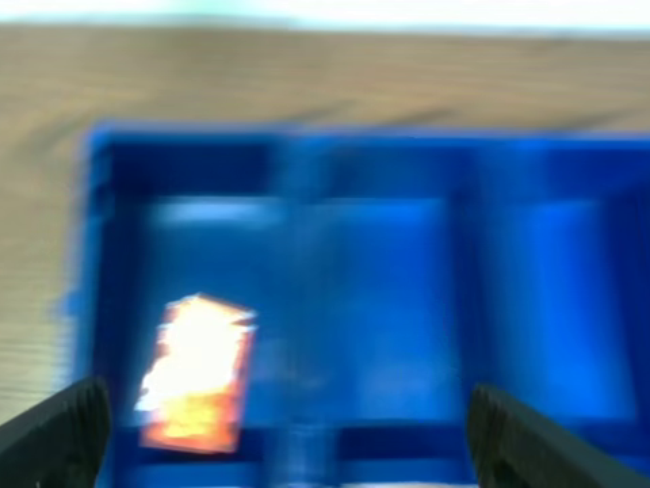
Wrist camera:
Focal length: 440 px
Measured sideways from the fingers, the position of the tray @ (398,271) is 0.066 m right.
From the viewpoint of this photo, the tray @ (398,271) is 0.284 m away.
